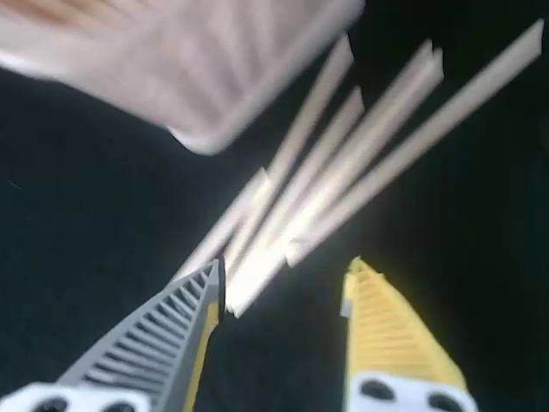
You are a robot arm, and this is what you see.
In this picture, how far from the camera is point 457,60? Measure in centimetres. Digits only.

21.9

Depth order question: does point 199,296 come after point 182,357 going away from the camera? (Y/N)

Y

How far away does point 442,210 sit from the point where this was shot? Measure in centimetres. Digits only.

22.4

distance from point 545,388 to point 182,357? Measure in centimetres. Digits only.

23.5

